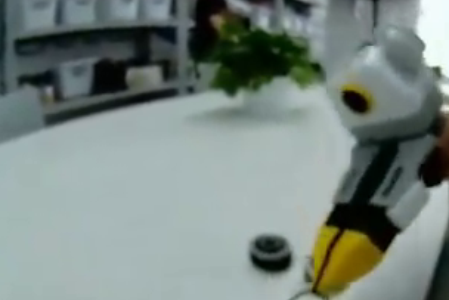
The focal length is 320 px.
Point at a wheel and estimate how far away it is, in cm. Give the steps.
Pixel: (271, 251)
Opposite edges: (250, 253), (291, 253)
Span in pixels = 291 − 250 = 41 px
True span ≈ 4.0 cm
Distance from the camera = focal length × true span / span in pixels = 320 × 4.0 / 41 = 31.2 cm
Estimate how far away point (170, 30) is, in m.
2.701
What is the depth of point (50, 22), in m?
1.488
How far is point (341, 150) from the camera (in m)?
0.679
